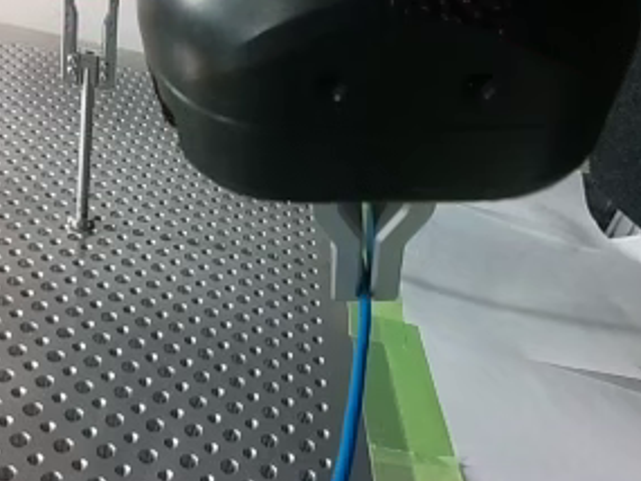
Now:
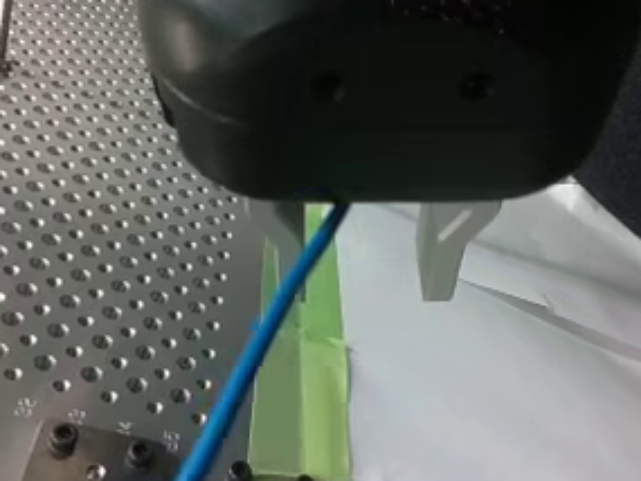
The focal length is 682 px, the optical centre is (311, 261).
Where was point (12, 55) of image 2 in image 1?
[93, 211]
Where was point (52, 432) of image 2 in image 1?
out of view
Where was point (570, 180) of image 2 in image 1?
[636, 230]
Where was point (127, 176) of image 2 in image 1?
[216, 316]
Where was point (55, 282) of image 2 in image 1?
[172, 442]
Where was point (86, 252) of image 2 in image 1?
[195, 405]
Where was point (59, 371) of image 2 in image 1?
out of view
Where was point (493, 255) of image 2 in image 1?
[581, 331]
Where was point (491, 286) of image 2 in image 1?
[586, 366]
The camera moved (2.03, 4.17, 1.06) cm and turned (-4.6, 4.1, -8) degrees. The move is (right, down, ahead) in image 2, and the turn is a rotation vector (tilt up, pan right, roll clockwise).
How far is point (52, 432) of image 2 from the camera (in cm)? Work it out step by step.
In image 1: out of view, so can't triangulate
Estimated depth ≈ 26.4 cm
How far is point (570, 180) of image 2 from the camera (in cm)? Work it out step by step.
In image 1: (636, 230)
Lens distortion: small
Without the rotation = (636, 230) rotated by (4.6, -4.1, 8) degrees = (584, 218)
Shift in y = 218 − 180 = 38 px
Pixels from centre = 218 − 261 = -43 px
Depth = (focal length × move down − pixels from centre × move ahead) ÷ shift = (682 × 4.17 − (-43) × 1.06) ÷ 38 = (2843.94 − (-45.58)) ÷ 38 = 2889.52 ÷ 38 = 76.0 cm
